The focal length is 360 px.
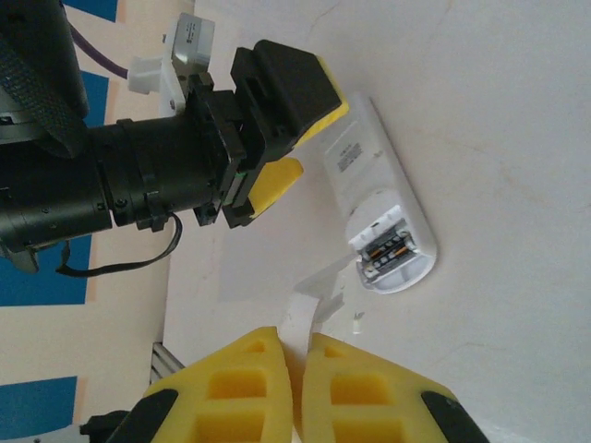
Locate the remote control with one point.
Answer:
(380, 209)

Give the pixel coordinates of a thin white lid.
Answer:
(313, 305)

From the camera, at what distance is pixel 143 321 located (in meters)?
0.693

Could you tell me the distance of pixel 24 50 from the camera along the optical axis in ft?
0.439

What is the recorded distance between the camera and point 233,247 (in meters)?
0.449

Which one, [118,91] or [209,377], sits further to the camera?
[118,91]

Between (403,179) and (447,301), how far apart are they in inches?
3.14

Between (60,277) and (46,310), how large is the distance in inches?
2.26

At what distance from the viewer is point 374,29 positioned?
0.912 feet

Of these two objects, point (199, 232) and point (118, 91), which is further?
point (118, 91)

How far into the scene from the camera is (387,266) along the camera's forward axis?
22.7cm

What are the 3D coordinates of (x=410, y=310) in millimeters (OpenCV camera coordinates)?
(73, 56, 227)

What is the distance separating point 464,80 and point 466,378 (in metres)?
0.168

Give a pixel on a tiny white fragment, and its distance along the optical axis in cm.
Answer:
(355, 323), 26.4 cm

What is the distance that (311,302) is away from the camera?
8.3 centimetres

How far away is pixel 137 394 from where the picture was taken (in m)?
0.683

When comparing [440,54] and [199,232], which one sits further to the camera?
[199,232]

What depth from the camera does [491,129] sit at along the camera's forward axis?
195 millimetres

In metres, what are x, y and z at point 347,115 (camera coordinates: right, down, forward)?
(0.040, -0.079, 0.270)

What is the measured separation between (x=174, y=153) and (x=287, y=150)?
2.39 inches
